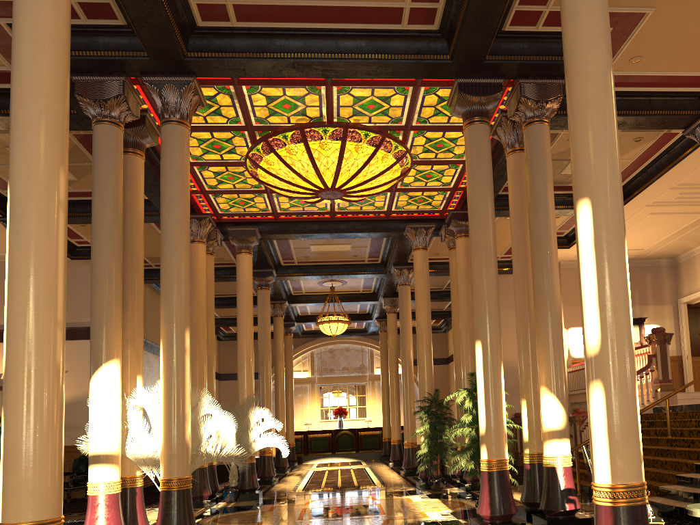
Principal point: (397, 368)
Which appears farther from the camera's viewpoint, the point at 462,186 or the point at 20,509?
the point at 462,186

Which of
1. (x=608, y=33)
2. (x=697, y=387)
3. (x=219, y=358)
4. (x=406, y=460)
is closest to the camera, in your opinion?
(x=608, y=33)

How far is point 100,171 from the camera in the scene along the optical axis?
733 cm

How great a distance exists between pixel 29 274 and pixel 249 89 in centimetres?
557

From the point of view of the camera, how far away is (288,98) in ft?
28.1

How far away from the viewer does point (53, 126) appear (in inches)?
157

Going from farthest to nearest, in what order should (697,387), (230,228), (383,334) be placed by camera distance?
1. (383,334)
2. (697,387)
3. (230,228)

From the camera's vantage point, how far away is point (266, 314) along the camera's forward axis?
53.8 feet

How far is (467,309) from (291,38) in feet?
21.8

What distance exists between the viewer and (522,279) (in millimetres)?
8610

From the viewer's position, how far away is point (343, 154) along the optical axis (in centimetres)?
965

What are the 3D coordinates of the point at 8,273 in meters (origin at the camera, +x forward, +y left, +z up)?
(3.84, 2.52, 0.62)

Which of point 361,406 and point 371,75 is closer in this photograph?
point 371,75

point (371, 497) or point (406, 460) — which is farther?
point (406, 460)

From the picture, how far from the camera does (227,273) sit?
1714 centimetres

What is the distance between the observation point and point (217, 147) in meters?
9.93

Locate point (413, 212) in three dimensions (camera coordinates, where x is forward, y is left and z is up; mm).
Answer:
(13344, -335, 3490)

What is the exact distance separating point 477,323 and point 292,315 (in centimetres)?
1651

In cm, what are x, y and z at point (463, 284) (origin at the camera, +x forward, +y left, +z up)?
(1261, -138, 179)

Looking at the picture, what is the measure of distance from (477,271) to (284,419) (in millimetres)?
13754

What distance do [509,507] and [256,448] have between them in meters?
6.57

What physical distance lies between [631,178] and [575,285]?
6.97m

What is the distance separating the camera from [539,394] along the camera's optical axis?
777cm
